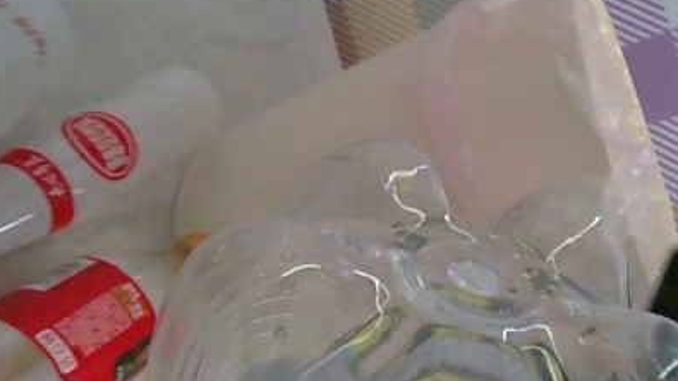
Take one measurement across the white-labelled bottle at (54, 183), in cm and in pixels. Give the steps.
Actual size ≈ 4.4 cm
Opposite edges: (31, 143), (76, 220)
Size in the image = sqrt((76 - 31)^2 + (220 - 143)^2) = 89 px
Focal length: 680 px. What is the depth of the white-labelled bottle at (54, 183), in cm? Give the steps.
Depth = focal length * actual size / size in the image = 680 * 4.4 / 89 = 33.6 cm
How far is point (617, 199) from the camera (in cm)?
31.3
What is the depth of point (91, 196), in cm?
35.6
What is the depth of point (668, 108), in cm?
70.8
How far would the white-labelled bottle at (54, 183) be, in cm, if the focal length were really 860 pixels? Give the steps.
Depth = focal length * actual size / size in the image = 860 * 4.4 / 89 = 42.5 cm
